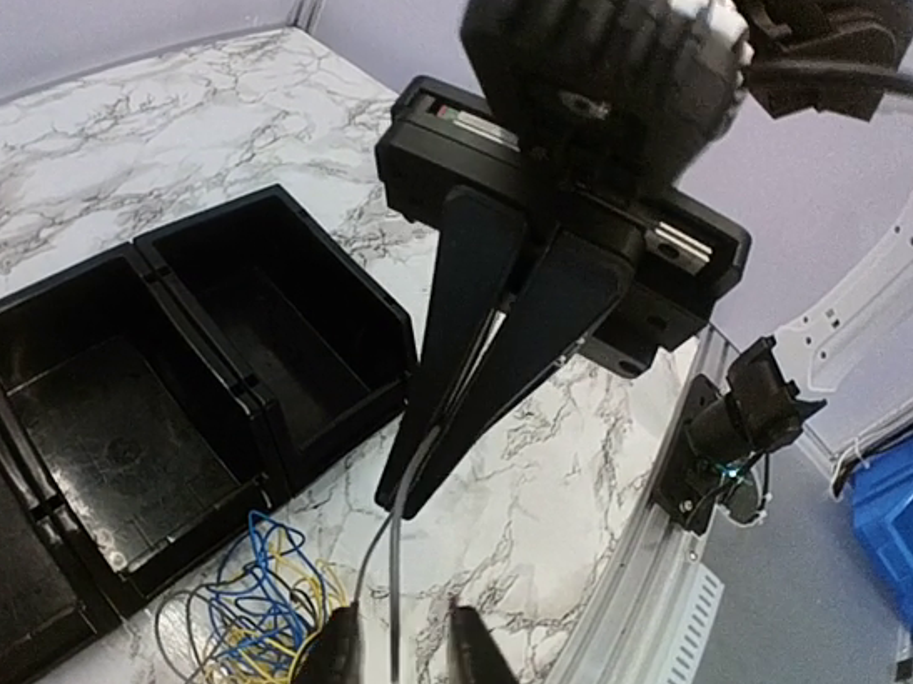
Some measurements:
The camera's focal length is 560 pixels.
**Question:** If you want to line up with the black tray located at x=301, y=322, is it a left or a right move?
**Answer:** Looks like left.

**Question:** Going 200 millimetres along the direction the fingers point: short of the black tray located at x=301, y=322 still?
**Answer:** yes

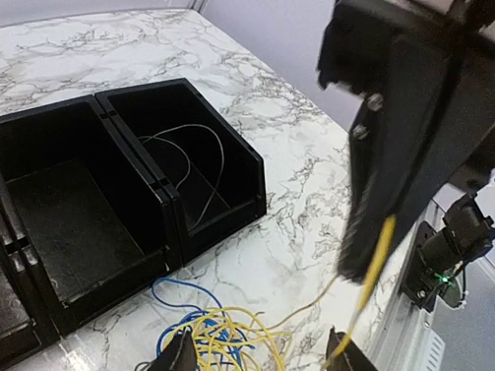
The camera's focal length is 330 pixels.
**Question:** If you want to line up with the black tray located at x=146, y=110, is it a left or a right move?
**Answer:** Looks like left.

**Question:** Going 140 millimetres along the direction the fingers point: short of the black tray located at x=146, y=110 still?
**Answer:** yes

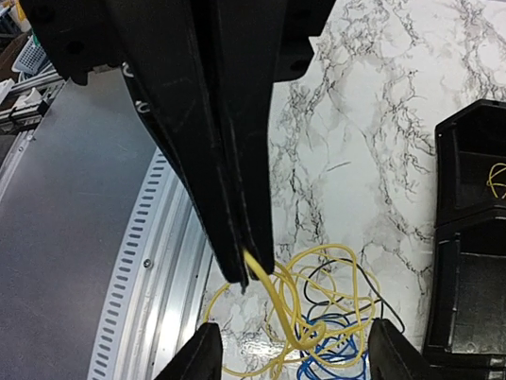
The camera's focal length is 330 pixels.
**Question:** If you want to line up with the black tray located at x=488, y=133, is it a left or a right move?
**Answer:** Looks like right.

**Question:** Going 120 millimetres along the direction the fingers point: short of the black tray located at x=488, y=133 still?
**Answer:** yes

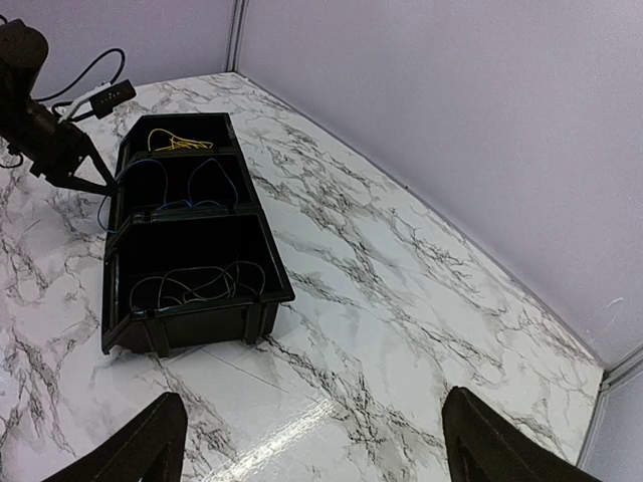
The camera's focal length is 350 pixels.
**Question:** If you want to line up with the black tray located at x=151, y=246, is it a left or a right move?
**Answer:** Looks like left.

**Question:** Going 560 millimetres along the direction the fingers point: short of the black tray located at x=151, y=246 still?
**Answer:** no

